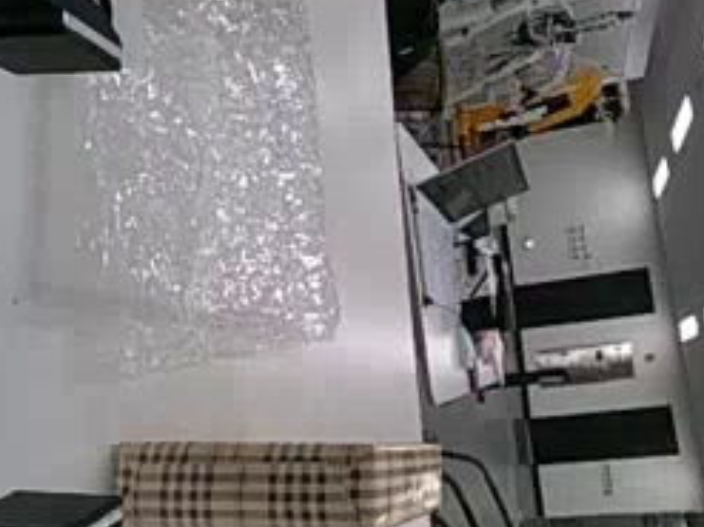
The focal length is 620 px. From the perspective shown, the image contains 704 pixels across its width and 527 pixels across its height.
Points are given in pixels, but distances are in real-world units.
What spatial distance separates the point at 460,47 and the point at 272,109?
5.215 meters

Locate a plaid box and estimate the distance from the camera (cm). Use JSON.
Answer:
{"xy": [257, 488], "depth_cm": 21.2}

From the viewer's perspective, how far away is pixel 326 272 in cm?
41.4

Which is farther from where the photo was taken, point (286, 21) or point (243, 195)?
point (286, 21)

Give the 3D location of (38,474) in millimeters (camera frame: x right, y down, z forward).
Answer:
(-101, 69, 210)

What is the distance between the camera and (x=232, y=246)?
30.9 centimetres

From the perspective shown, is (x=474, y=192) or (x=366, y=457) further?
(x=474, y=192)

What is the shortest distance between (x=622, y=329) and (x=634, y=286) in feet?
2.359

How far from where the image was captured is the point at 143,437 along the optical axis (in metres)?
0.260

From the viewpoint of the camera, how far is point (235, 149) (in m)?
0.332

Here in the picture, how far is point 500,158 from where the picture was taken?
127.5 centimetres

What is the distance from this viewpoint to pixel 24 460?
8.14 inches

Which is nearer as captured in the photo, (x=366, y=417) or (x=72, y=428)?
(x=72, y=428)

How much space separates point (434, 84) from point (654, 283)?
29.742 feet

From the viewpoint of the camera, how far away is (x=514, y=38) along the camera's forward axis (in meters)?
4.084

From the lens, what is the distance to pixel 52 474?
0.707ft

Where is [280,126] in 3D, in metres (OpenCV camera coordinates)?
(-0.041, -0.082, 0.381)

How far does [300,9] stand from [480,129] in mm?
6948
